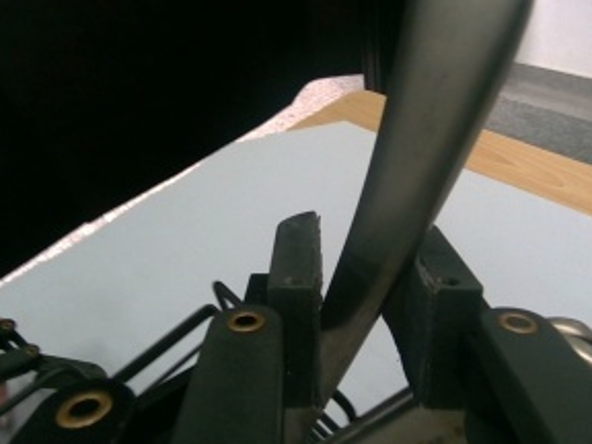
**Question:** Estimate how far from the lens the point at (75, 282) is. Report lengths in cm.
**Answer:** 38.8 cm

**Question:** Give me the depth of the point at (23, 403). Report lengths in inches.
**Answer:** 11.5 in

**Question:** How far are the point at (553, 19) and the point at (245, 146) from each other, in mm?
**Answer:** 1560 mm

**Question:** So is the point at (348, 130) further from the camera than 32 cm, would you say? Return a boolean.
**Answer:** True

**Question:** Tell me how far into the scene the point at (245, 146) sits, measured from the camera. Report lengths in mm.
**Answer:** 498 mm

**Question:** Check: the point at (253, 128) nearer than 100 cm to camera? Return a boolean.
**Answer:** False

